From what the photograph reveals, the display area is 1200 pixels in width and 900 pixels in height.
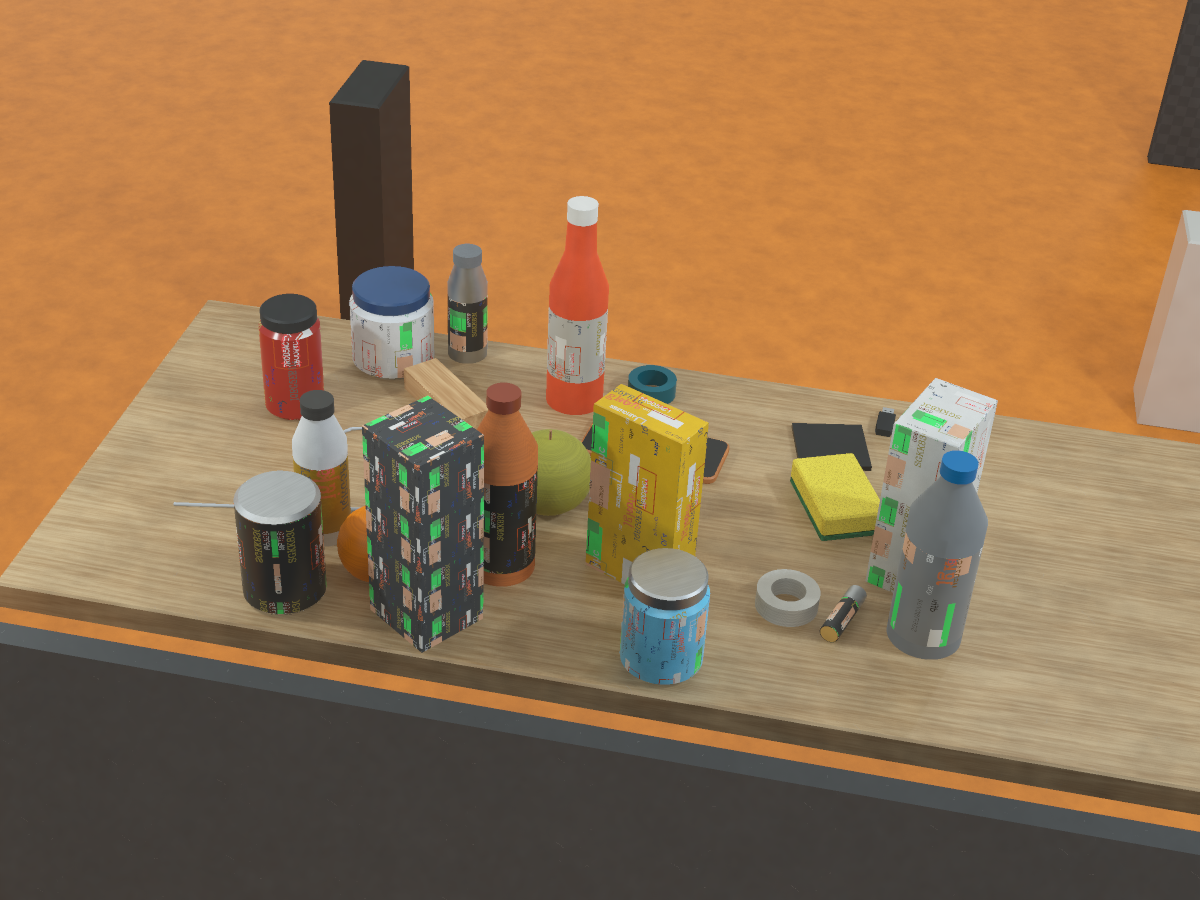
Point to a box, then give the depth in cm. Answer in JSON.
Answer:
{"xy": [642, 480], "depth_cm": 147.4}

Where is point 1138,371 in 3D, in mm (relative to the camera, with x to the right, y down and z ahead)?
(1063, -155, 3356)

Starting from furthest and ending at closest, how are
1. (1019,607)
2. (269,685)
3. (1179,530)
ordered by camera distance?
1. (1179,530)
2. (1019,607)
3. (269,685)

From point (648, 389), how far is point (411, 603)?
1.438 ft

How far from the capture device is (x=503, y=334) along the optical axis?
3448 mm

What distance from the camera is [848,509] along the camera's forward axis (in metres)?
1.614

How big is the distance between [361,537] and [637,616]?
264mm

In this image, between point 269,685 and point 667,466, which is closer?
point 269,685

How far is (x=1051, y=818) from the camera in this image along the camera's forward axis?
1.096 meters

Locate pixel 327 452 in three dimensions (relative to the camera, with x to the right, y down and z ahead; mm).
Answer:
(-243, 2, 1518)

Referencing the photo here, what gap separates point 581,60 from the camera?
4.567 meters

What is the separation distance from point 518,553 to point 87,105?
3087 mm

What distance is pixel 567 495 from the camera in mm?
1590

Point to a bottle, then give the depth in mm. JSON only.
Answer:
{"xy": [467, 306], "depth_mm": 1793}

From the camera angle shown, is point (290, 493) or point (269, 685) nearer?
point (269, 685)

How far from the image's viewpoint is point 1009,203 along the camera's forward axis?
4.010m

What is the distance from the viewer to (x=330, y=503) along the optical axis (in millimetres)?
1550

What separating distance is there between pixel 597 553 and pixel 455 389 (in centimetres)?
29.0

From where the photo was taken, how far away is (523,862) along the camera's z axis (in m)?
1.208
